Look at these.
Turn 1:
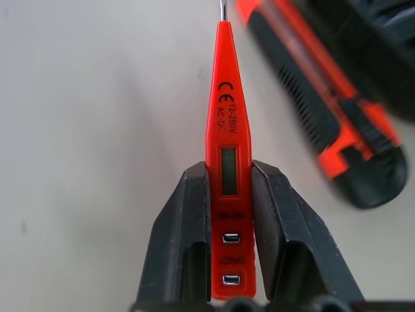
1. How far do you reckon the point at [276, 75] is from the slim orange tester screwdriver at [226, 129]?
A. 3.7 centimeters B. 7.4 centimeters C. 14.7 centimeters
B
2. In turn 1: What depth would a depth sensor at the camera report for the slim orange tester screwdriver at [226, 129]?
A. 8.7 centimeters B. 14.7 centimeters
A
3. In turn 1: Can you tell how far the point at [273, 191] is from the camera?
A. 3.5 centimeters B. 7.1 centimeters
B
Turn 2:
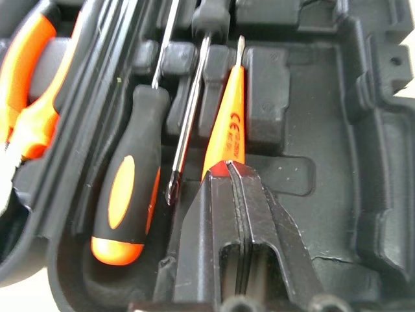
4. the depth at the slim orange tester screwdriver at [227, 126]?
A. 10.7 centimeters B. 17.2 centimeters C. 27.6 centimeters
A
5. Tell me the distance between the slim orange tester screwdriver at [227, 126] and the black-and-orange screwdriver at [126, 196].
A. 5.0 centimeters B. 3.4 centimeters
A
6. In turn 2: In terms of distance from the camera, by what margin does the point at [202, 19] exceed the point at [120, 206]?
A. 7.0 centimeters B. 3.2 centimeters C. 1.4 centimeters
B
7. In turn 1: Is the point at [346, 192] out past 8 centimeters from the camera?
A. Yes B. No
A
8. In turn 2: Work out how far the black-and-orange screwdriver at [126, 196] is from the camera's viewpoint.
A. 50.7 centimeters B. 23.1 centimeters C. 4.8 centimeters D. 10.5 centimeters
D
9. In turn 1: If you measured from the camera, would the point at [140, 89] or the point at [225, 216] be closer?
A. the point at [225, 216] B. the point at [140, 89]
A
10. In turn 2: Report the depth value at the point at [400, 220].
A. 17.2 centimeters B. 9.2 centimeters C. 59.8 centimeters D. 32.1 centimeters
B
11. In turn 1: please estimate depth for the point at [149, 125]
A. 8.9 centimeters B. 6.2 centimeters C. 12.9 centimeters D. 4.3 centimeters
C
